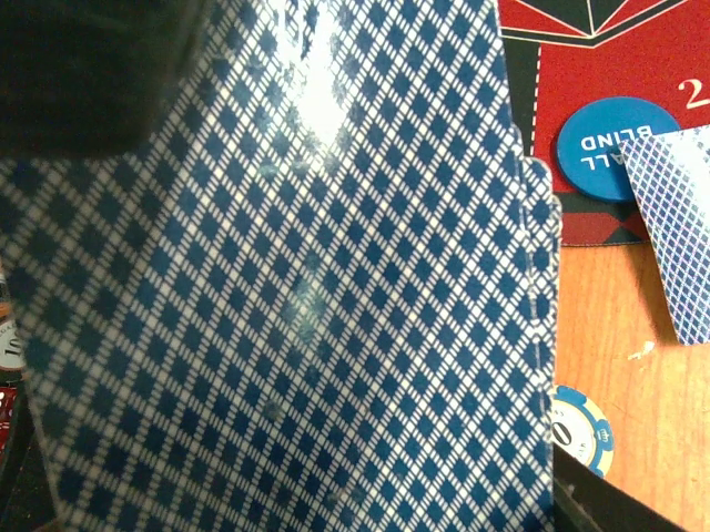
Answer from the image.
Operator: Let me know the depth of the blue disc at <605, 150>. In centimeters, please. No need to be exact.
Robot: 18 cm
Operator: Let me know the depth of the mat at <621, 44>. In centimeters, please. No need to be exact.
Robot: 20 cm
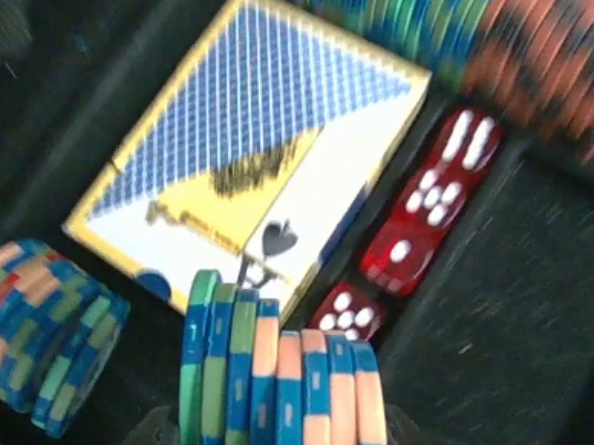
Operator: Let me know the depth of the dice at <430, 202>. In centimeters, please. No need to be exact.
Robot: 17 cm
Operator: Let me know the depth of the card box at <239, 150>. In centimeters, please. No need to be exact.
Robot: 17 cm
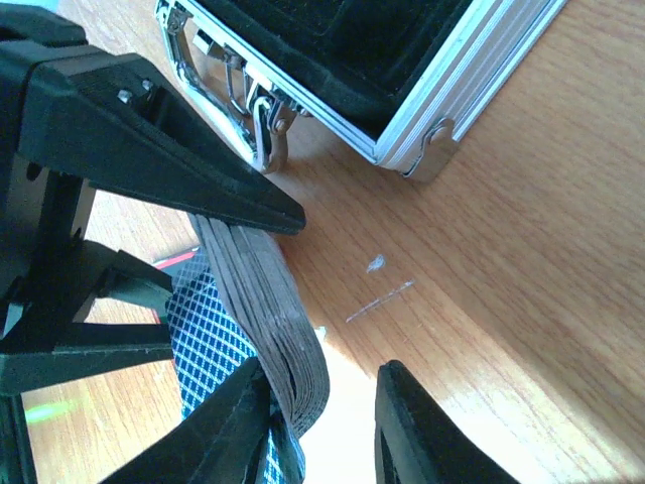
Operator: Let me know the depth of the open metal case at <424, 91>. In centimeters, please. No need to be exact.
Robot: 9 cm
Operator: Let me know the depth of the spot at pixel <640, 128>. In centimeters, please. No need to be exact.
Robot: 9 cm
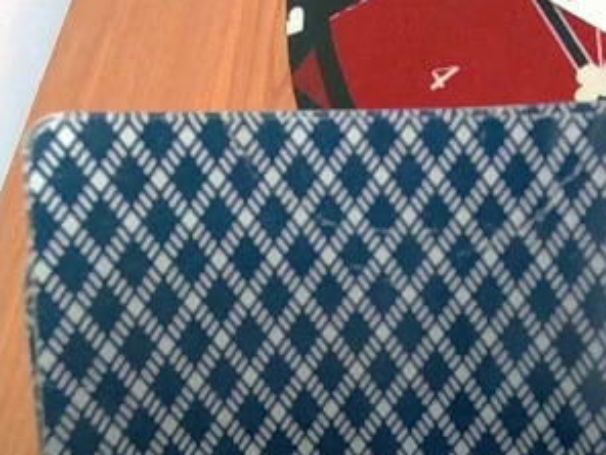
Operator: Let me know the depth of the blue diamond-patterned playing card at <453, 425>. In centimeters, please. No need to be exact.
Robot: 6 cm
Operator: Let me know the depth of the spot at pixel <248, 27>. In centimeters, please. No need to be exact.
Robot: 39 cm
